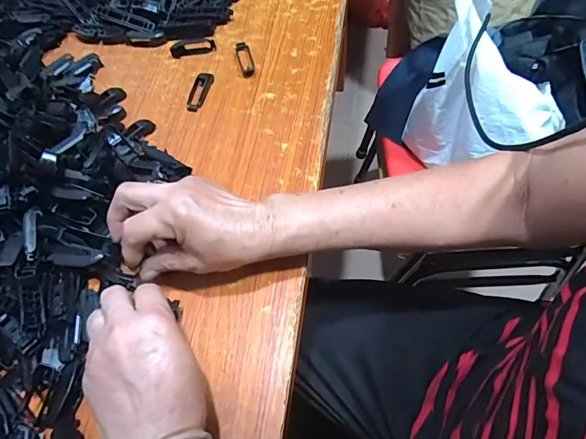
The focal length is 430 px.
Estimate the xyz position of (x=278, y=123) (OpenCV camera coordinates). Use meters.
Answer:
(-0.016, -0.106, 0.471)

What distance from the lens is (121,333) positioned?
0.943 ft

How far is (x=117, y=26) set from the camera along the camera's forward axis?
0.551 metres

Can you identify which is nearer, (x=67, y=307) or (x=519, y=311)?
(x=67, y=307)

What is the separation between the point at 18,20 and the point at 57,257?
366mm

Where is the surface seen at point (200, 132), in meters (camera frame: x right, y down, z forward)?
(-0.104, -0.098, 0.479)

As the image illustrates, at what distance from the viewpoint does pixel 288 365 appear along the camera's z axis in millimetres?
350

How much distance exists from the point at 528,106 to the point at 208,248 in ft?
1.365

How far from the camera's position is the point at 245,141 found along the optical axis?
1.528 feet

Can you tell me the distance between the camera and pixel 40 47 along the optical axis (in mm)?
543

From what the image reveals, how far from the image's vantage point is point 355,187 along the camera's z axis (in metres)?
0.367

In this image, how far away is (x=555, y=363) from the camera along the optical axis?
24.8cm

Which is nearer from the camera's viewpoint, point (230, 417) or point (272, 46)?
point (230, 417)

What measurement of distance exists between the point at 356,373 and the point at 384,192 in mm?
210

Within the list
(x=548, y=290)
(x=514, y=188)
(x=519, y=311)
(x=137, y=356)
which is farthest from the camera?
(x=548, y=290)

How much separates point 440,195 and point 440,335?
0.165m

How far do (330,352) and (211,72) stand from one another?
35.8 centimetres

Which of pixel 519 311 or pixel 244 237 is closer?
pixel 244 237

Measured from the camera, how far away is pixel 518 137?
511 mm

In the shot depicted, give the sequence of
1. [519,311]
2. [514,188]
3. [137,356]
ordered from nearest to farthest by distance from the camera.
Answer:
[137,356] → [514,188] → [519,311]

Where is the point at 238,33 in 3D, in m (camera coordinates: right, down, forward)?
(-0.070, -0.241, 0.550)

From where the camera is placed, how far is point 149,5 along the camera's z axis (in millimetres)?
546

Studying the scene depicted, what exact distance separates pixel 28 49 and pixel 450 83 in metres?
0.521
